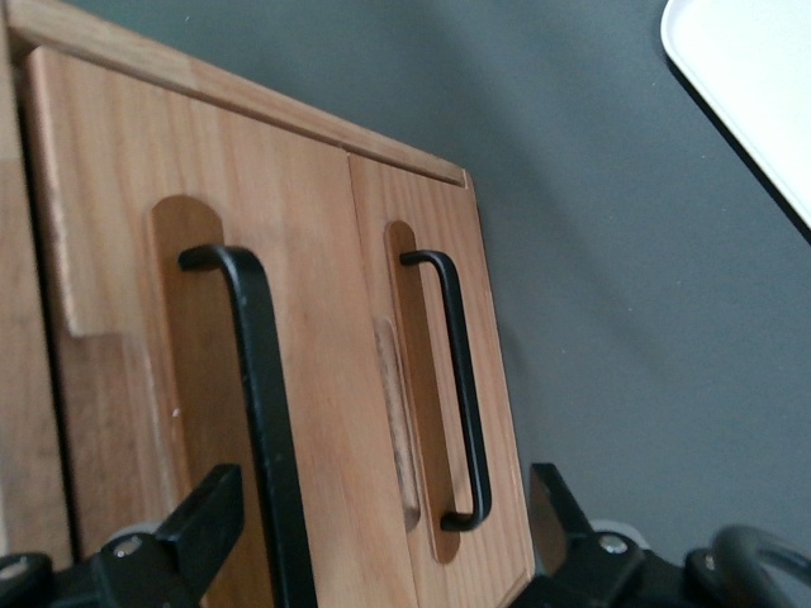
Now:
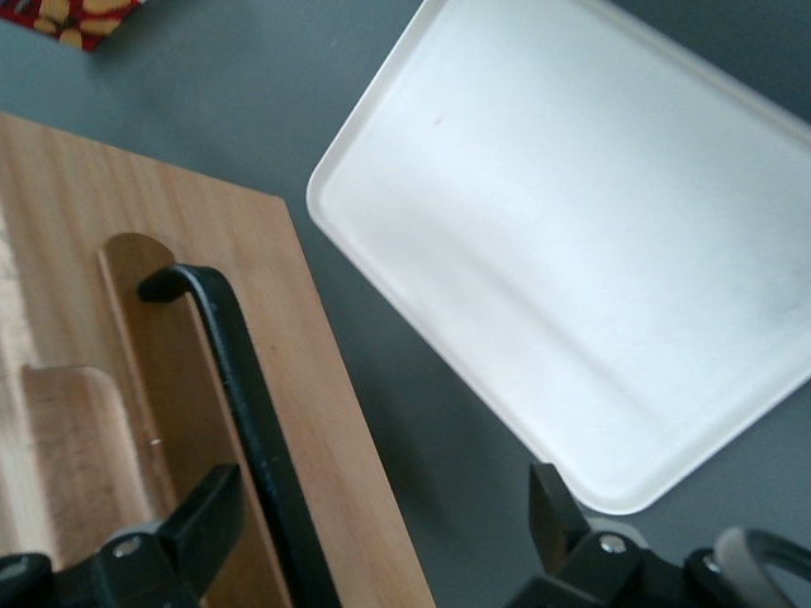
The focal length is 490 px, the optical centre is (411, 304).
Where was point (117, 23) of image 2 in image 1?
out of view
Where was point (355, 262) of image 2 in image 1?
[726, 114]
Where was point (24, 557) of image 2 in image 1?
on the gripper
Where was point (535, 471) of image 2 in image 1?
on the gripper
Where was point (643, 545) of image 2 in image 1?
on the gripper
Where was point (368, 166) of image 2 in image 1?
out of view
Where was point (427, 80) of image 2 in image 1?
out of view
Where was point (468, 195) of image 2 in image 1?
out of view
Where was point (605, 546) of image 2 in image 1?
on the gripper
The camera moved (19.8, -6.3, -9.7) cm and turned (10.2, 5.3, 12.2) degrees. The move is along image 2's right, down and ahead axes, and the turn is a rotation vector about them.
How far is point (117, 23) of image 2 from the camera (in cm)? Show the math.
Same point in image 1: out of view, so can't triangulate
Depth by eye ≈ 57.0 cm
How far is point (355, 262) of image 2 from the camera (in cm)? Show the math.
Same point in image 1: (726, 114)
Lens distortion: small
With the camera's turn undone = (726, 114) rotated by (-10.2, -5.3, -12.2) degrees = (617, 165)
Disparity in x = 617 - 355 = 262 px
Pixels from centre = 617 - 411 = 206 px
Depth = (focal length · move right - pixels from centre · move ahead) / disparity = (490 · 19.8 - 206 · (-9.7)) / 262 = (9702 - (-1998.2)) / 262 = 11700.2 / 262 = 44.7 cm
